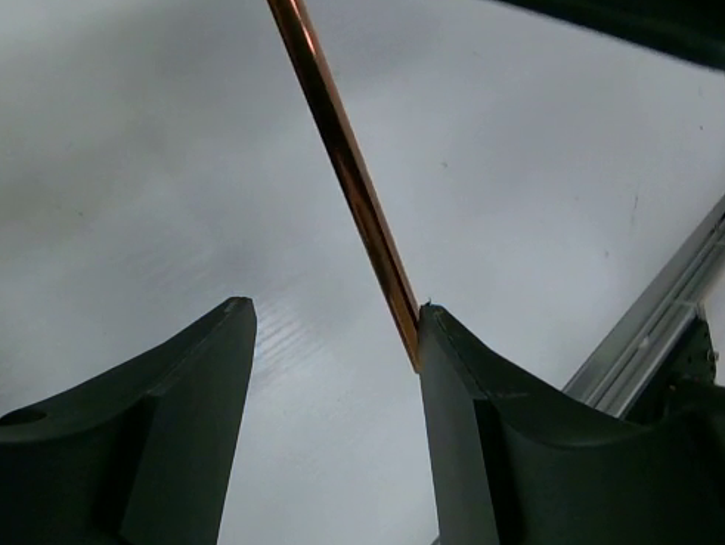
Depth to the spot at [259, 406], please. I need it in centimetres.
26.5 centimetres
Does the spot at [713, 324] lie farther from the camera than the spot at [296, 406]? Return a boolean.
true
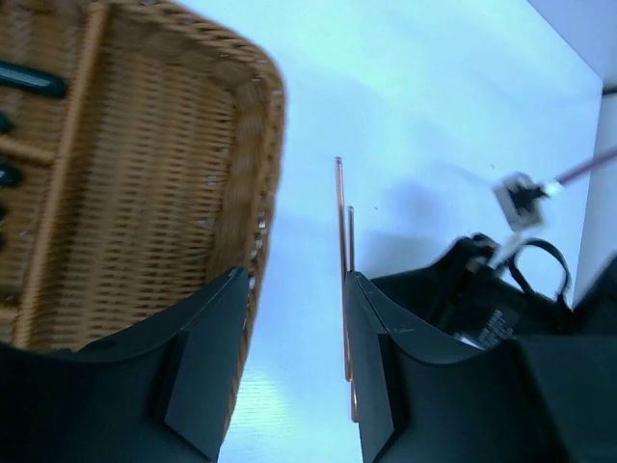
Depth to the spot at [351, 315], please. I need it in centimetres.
12.8 centimetres
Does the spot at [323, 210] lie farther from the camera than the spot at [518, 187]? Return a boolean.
true
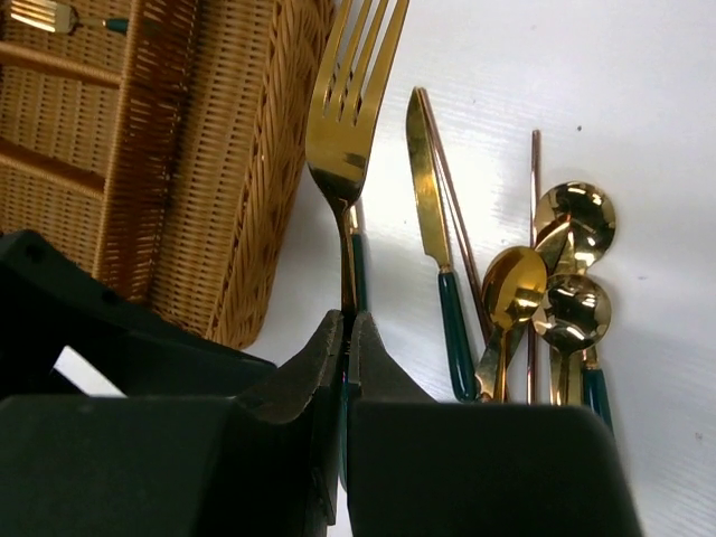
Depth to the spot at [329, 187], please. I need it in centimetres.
11.6 centimetres
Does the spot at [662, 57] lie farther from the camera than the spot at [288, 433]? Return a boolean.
true
